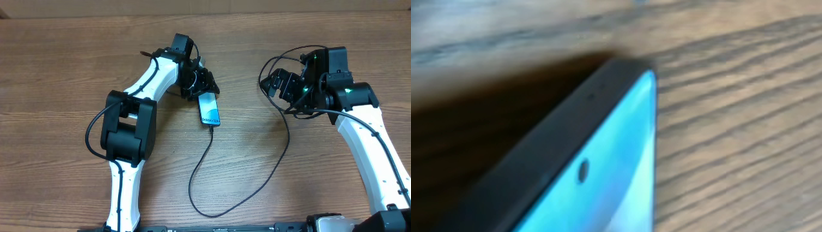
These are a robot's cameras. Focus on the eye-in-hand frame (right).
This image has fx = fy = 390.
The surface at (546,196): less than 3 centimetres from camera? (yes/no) no
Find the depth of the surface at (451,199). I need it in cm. Approximately 7.8 centimetres.
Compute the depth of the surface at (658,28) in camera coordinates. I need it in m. I'd estimate 0.087 metres.
